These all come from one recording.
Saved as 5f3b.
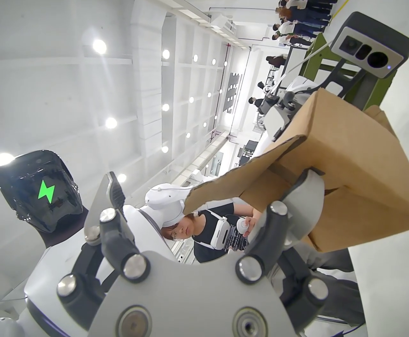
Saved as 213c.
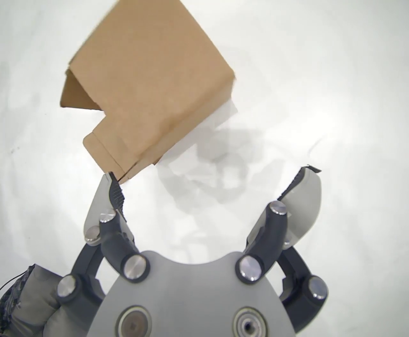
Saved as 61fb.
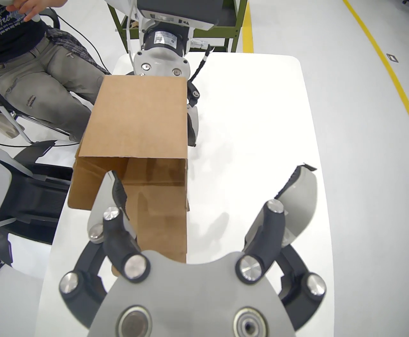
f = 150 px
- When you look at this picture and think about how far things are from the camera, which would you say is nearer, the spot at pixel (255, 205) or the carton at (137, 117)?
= carton at (137, 117)
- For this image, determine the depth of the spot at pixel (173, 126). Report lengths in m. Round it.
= 0.1
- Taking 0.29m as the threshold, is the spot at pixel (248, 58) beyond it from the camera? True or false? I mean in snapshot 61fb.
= True
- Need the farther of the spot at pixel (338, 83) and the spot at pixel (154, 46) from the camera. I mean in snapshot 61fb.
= spot at pixel (338, 83)
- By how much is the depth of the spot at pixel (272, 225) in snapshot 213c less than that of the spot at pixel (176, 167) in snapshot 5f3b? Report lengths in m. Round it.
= 6.3
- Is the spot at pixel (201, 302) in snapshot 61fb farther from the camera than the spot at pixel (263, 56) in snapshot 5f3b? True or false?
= False
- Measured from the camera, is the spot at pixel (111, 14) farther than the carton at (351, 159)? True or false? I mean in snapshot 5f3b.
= True
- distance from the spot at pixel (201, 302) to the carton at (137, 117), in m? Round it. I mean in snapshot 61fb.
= 0.1
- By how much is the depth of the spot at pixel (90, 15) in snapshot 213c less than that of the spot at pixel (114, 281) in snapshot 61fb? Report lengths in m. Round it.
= 0.1
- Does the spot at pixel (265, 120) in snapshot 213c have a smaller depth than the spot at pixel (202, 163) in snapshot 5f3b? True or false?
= True
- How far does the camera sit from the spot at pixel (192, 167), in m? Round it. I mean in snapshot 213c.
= 0.2
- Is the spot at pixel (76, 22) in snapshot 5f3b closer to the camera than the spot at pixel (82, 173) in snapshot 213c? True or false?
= False
